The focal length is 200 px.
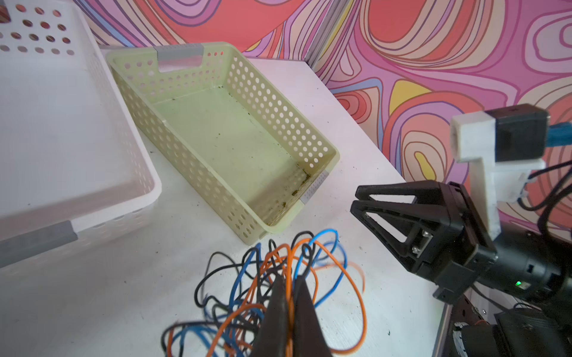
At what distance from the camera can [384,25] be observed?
1.866ft

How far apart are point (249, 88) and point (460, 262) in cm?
39.7

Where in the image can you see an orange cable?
(289,265)

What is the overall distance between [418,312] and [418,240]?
26.8cm

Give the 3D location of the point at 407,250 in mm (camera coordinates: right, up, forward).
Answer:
(116, -69, 193)

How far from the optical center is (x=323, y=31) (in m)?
0.68

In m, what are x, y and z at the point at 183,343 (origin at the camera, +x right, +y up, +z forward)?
(-0.106, -0.159, 0.202)

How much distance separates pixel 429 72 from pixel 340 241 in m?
0.49

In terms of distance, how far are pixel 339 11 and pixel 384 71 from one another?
235mm

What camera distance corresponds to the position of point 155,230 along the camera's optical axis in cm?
24.2

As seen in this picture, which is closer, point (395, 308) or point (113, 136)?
point (113, 136)

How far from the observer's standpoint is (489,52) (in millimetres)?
443

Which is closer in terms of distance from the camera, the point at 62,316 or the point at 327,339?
the point at 62,316

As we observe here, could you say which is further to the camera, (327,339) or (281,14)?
(281,14)

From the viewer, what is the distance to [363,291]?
33.0 centimetres

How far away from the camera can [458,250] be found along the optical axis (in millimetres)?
162

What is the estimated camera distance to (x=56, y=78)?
27.6 cm

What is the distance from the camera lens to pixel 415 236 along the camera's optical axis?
0.616ft
